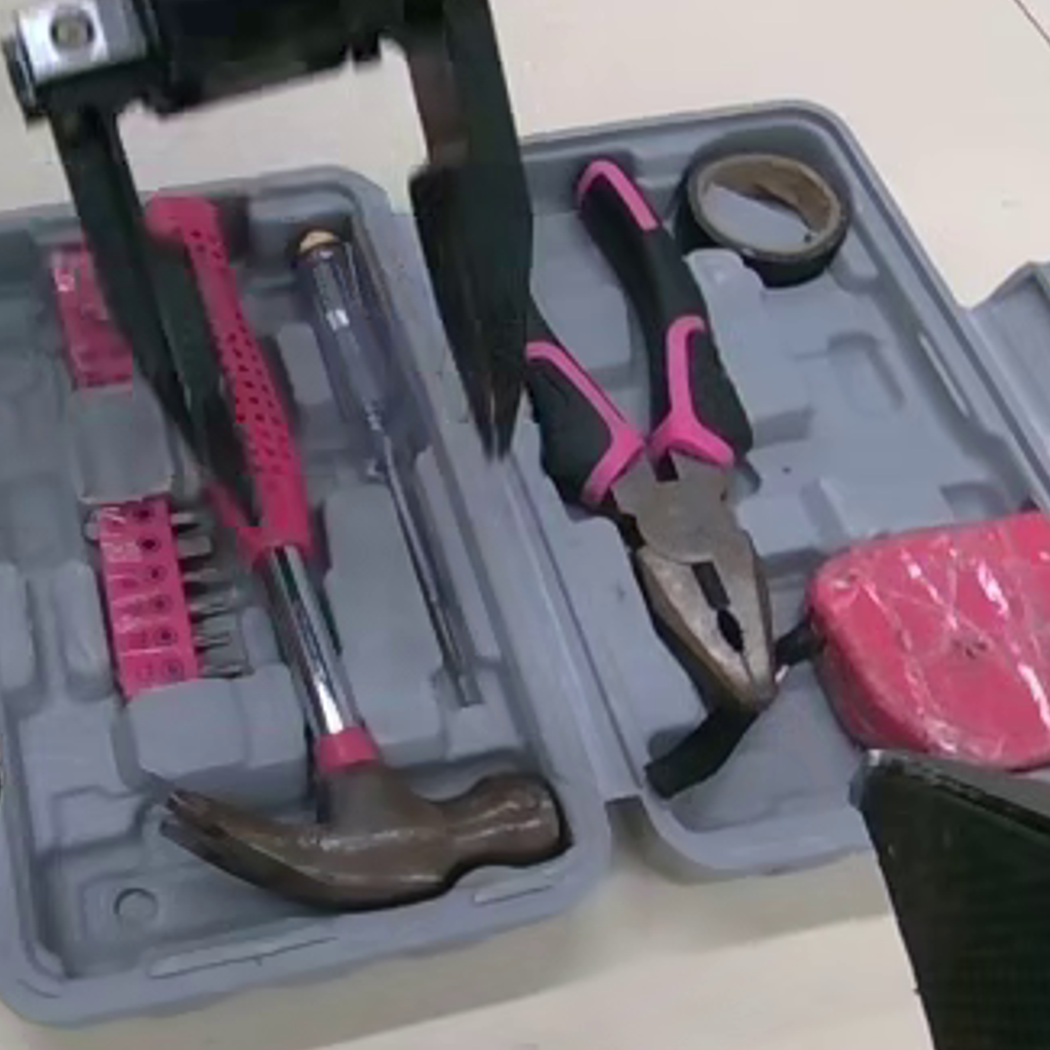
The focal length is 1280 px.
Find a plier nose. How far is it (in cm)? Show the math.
Position in the image: (667, 479)
Opposite edges: (552, 480), (744, 410)
Size in the image = sqrt((744 - 552)^2 + (480 - 410)^2) = 204 px
Actual size: about 4.8 cm
Distance = focal length * actual size / size in the image = 1280 * 4.8 / 204 = 30.1 cm
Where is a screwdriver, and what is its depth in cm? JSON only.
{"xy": [350, 334], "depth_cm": 30.2}
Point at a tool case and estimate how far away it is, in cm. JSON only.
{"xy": [909, 408], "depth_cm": 30.2}
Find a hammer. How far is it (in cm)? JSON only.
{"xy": [386, 844], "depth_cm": 23.8}
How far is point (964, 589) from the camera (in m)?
0.266
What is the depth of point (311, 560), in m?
0.272
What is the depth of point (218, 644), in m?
0.264
